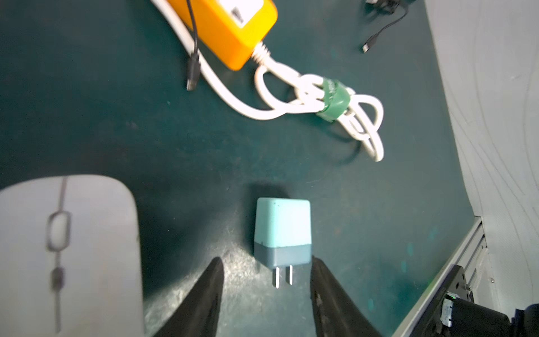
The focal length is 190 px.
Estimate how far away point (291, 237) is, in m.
0.138
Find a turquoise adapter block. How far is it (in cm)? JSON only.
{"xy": [283, 242], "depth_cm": 13.5}
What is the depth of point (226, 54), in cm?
14.6
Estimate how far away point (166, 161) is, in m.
0.125
